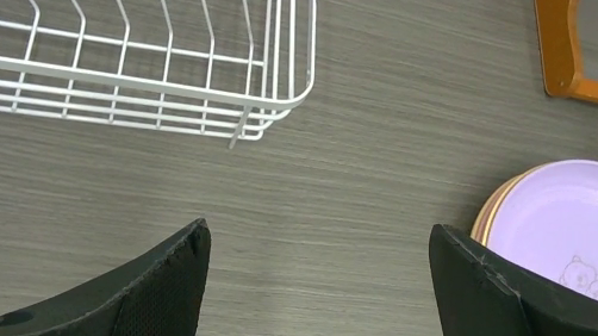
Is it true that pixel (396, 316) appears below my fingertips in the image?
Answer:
yes
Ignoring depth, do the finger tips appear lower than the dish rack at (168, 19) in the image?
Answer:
yes
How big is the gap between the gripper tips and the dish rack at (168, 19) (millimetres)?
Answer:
282
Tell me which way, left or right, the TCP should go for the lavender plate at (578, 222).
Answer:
right
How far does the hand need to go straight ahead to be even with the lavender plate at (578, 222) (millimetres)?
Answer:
146
